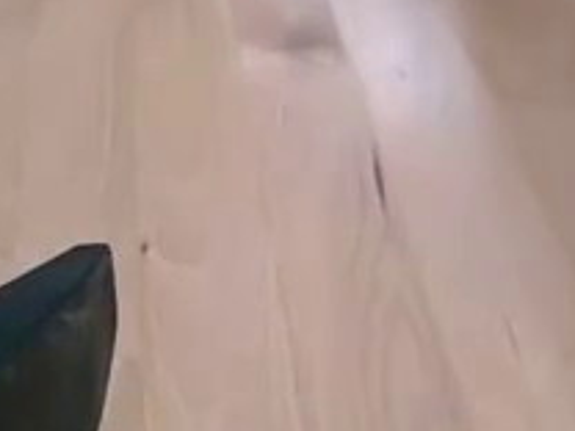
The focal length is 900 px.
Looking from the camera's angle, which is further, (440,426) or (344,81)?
(344,81)

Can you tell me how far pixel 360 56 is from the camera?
370 mm

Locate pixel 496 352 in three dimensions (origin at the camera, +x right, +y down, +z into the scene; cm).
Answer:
(6.1, 3.9, 26.5)

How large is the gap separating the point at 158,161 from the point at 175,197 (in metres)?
0.023

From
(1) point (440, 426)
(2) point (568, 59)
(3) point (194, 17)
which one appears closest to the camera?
(1) point (440, 426)

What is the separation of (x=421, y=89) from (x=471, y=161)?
1.75 inches

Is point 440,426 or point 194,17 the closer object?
point 440,426

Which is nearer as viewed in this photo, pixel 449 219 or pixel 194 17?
pixel 449 219

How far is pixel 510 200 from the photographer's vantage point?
0.303 m

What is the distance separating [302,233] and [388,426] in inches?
3.10

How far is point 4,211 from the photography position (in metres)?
0.342

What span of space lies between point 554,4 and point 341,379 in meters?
0.198

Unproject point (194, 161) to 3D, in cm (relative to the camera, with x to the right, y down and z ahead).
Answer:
(-3.5, -2.1, 34.3)

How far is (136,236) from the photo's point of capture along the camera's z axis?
32.1 centimetres

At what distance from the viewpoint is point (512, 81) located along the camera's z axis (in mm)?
343

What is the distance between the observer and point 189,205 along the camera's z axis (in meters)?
0.327

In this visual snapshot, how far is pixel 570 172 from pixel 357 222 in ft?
0.246

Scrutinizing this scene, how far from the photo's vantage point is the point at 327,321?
0.928 feet

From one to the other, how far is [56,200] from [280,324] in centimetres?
10.8

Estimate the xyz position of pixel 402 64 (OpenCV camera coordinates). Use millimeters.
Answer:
(47, -62, 362)

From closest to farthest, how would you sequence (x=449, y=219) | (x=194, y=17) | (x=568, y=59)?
(x=449, y=219) < (x=568, y=59) < (x=194, y=17)

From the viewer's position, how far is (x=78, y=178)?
34.7cm

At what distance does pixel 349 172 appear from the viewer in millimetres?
325
